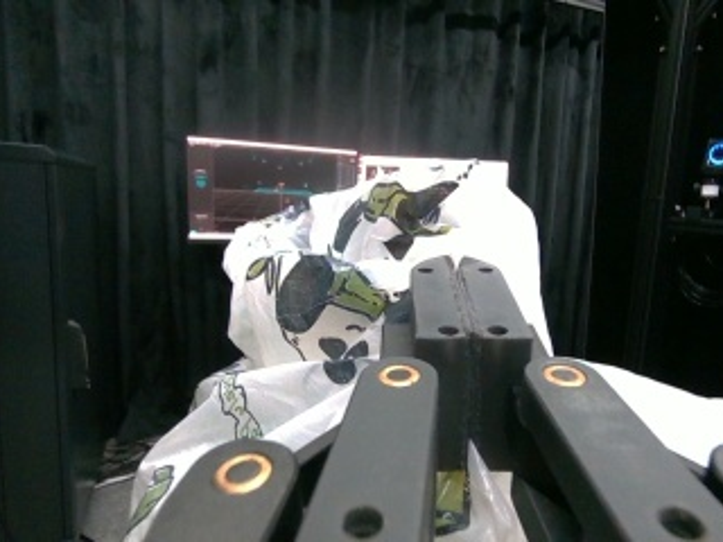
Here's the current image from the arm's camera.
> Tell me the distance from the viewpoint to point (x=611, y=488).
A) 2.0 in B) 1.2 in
A
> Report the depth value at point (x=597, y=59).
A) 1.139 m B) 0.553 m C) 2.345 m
C
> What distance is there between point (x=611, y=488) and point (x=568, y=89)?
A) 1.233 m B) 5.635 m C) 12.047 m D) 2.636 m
D
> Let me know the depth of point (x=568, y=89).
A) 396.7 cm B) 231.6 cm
B
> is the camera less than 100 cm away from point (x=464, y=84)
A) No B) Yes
A
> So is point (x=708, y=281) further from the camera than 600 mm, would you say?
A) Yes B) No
A
